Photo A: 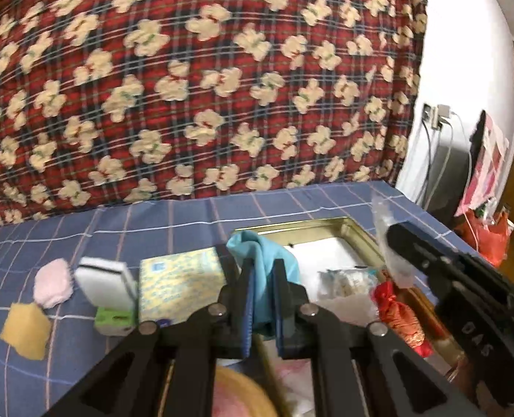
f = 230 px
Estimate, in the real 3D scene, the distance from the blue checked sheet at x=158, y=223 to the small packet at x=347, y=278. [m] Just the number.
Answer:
0.324
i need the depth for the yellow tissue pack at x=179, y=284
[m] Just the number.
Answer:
0.206
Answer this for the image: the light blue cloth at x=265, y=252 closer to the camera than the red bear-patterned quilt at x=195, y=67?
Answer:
yes
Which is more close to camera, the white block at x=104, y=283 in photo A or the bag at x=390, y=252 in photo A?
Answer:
bag
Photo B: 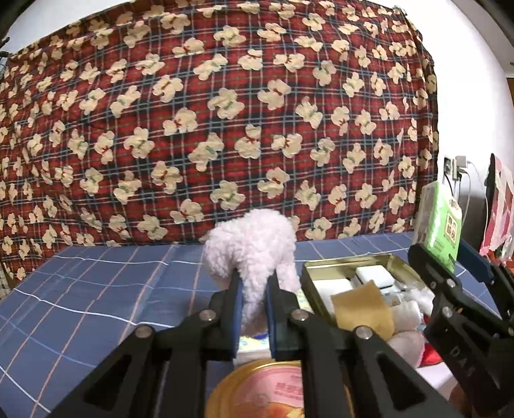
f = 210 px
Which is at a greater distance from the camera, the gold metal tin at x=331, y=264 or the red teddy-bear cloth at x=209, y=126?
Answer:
red teddy-bear cloth
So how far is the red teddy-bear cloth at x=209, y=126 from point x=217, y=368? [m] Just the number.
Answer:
0.427
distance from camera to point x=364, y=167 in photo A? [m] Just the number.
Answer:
0.607
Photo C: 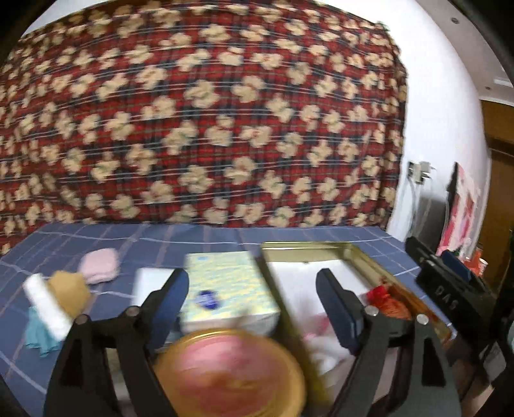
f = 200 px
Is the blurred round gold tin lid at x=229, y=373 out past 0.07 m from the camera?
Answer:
yes
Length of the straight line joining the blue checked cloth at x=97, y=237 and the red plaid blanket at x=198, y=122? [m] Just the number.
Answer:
0.362
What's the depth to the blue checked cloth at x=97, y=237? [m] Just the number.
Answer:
0.360
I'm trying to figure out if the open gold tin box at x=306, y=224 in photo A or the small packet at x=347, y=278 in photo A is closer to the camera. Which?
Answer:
small packet
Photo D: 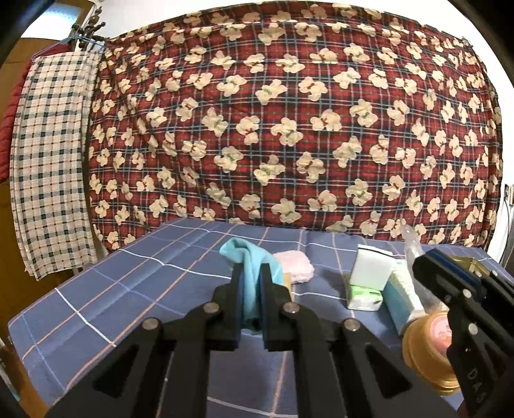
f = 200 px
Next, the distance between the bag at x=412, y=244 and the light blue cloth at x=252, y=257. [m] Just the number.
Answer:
0.121
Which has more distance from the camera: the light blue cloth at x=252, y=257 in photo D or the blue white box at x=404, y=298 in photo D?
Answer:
blue white box
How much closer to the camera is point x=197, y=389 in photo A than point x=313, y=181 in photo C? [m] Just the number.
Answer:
0.504
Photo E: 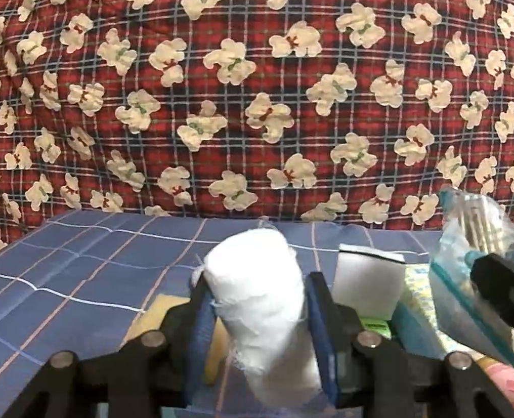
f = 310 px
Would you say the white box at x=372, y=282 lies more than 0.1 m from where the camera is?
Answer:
yes
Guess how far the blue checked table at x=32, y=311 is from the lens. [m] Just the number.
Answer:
0.239
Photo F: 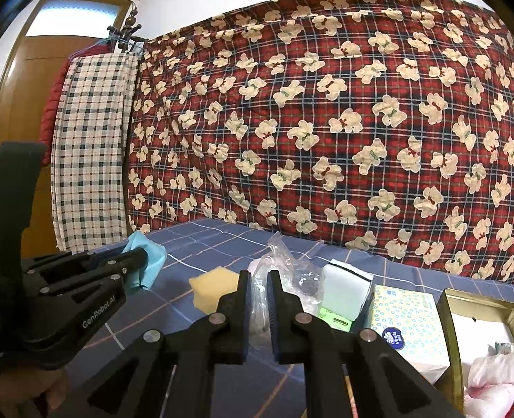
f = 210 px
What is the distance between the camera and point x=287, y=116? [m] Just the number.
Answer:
0.467
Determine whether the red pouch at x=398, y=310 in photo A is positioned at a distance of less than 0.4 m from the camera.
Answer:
yes
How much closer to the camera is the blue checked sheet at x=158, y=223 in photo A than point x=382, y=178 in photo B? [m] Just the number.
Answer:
0.147
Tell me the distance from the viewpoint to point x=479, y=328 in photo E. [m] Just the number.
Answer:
0.091
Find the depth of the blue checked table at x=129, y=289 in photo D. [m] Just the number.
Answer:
0.243
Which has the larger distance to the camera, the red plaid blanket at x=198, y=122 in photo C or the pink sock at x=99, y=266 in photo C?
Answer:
red plaid blanket
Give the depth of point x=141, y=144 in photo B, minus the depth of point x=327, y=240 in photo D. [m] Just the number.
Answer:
-0.067
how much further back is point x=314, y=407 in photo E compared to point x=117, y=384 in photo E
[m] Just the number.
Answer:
0.119
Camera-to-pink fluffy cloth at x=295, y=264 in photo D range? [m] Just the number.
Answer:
0.297
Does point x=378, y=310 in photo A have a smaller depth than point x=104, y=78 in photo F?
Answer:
yes
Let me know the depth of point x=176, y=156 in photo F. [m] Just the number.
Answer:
0.735
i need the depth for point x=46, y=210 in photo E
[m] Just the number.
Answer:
0.550
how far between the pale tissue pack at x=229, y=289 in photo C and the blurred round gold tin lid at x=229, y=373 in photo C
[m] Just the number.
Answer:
0.100
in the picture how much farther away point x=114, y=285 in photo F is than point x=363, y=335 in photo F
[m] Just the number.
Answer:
0.036
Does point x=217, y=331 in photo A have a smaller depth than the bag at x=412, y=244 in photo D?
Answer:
yes
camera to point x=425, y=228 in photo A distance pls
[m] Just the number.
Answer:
0.416
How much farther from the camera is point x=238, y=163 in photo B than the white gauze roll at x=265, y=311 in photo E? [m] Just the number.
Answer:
0.351
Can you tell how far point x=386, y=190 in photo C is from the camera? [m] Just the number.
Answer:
0.595
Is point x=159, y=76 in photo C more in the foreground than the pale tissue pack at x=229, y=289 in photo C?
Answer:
no
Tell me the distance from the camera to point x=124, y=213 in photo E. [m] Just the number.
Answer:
0.521
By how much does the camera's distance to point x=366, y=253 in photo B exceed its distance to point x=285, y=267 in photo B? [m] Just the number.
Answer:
0.334
